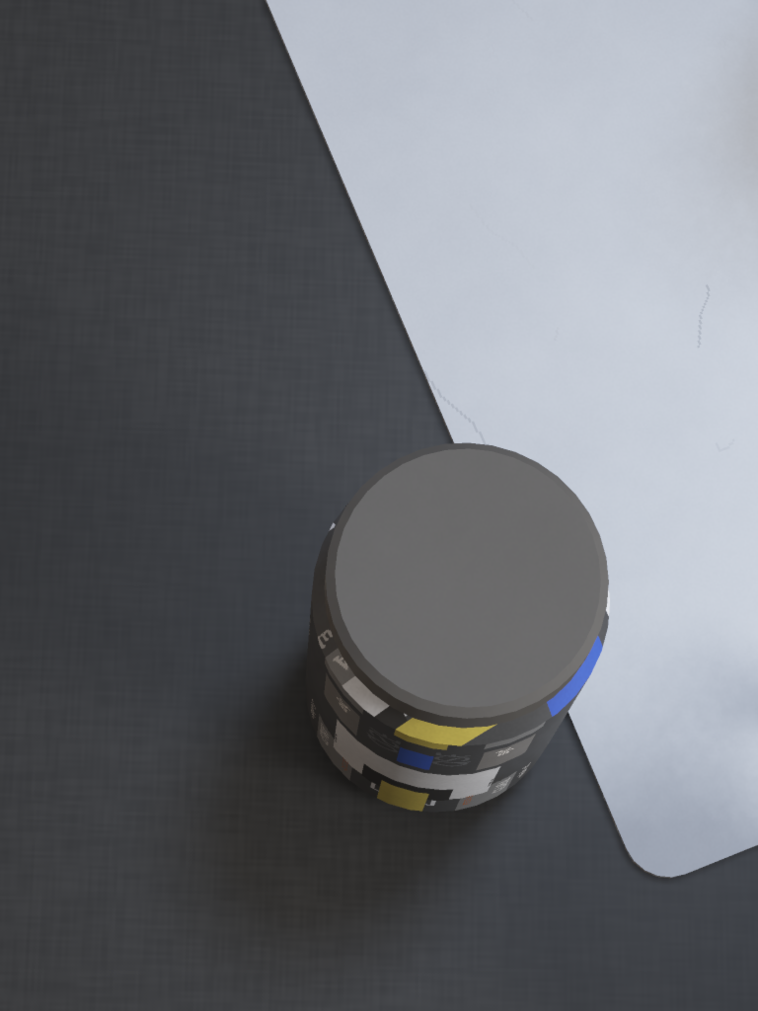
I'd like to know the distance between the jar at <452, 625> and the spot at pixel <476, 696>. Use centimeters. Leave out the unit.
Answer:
1.6
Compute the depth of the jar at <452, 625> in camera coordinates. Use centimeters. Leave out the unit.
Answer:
52.6
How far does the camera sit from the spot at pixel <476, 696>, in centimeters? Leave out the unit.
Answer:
52.2
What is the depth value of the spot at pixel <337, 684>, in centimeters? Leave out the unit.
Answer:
54.8
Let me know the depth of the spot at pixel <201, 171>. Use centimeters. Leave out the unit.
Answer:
68.6
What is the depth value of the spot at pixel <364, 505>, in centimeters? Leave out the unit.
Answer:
53.3
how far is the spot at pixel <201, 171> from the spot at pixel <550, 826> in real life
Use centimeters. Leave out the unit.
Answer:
20.5
